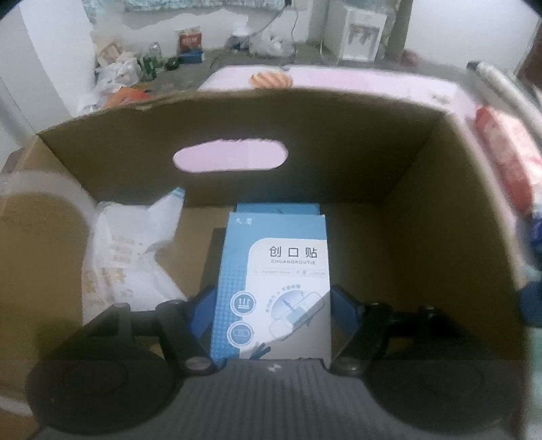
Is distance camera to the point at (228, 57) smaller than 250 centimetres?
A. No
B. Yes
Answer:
B
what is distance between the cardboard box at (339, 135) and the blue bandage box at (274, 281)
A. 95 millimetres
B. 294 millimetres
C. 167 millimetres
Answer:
A
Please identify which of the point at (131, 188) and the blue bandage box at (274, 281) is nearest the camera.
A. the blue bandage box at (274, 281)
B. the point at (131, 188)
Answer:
A
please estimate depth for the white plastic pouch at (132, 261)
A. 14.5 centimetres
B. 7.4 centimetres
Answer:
A
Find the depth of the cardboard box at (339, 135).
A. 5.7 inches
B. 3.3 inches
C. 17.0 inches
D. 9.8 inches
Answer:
A
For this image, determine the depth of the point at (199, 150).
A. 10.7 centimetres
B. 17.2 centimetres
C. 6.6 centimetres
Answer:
B
